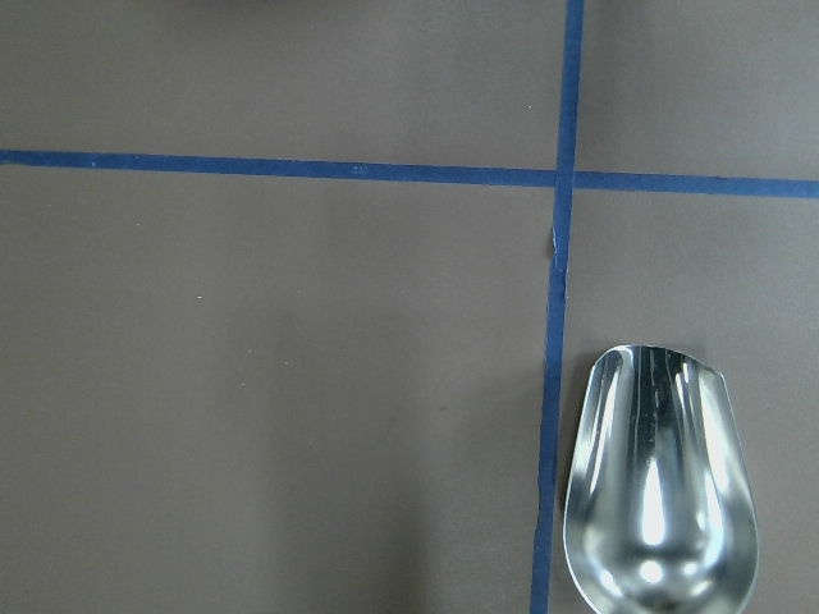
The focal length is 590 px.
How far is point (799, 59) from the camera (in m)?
0.337
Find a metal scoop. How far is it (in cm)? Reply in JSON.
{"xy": [660, 521], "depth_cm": 32.1}
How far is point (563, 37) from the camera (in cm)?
34.8
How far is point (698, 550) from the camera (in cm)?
31.6
